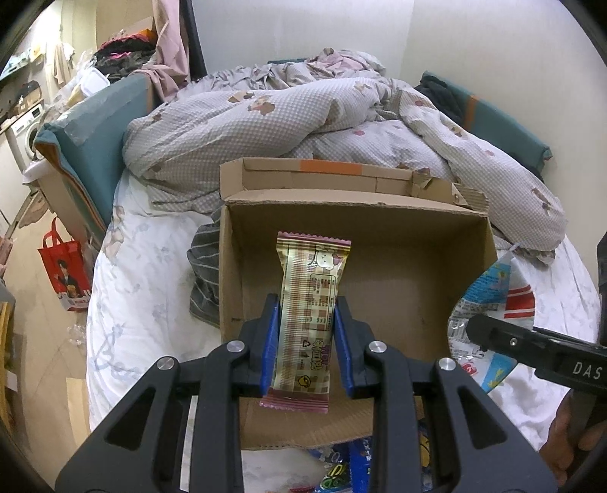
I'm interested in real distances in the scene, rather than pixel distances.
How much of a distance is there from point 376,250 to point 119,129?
0.59 m

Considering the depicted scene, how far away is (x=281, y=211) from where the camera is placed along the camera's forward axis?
182 millimetres

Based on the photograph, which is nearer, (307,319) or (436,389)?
(436,389)

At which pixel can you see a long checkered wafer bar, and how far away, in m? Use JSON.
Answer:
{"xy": [309, 315], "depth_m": 0.112}

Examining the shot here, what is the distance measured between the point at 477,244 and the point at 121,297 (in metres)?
0.48

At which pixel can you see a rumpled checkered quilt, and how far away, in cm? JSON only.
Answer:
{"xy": [266, 125], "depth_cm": 33.6}

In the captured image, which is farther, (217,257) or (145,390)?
(217,257)

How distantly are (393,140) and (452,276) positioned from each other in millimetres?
340

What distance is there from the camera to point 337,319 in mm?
103

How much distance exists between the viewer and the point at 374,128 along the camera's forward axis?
0.48 m

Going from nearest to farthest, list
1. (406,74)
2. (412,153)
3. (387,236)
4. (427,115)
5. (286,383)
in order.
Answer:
1. (286,383)
2. (387,236)
3. (412,153)
4. (427,115)
5. (406,74)

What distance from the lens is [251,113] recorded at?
1.093ft

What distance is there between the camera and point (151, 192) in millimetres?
368

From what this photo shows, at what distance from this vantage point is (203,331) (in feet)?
0.81

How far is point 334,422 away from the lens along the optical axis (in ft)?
0.50

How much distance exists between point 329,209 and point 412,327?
0.627 ft

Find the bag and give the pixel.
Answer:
(489,288)

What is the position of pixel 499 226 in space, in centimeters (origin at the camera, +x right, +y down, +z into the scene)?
(41.9, -3.5, 37.5)

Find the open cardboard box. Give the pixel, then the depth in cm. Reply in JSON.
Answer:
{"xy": [470, 273], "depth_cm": 23.9}

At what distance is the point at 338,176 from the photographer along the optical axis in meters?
0.35

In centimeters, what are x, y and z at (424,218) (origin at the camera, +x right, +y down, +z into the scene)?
(12.0, -2.5, 21.2)
